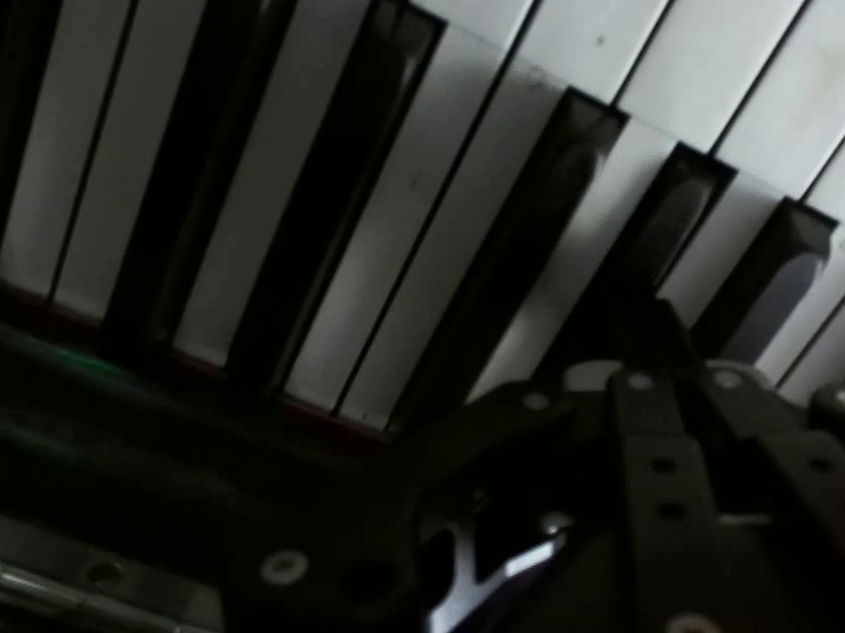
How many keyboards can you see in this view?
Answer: I can see one keyboard.
What's the distance to the outer blk keys located at [578, 166] from the camera position? [inches] Just the number.
Answer: 6.0
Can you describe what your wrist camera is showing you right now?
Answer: I'm looking at a piano-style keyboard with black and white keys running diagonally across the view. My dark gripper, with visible screws, is in the lower right in front of the keys. The scene is dimly lit, and the brightest part is the white keys at the upper right.
How wide is the outer blk keys located at [578, 166], so I know how far to open the claw? [inches] Just the number.
Answer: 0.6
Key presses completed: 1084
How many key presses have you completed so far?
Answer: I have completed 1084 key presses.
Roughly how long would you say the outer blk keys located at [578, 166] is? [inches] Just the number.
Answer: 3.3
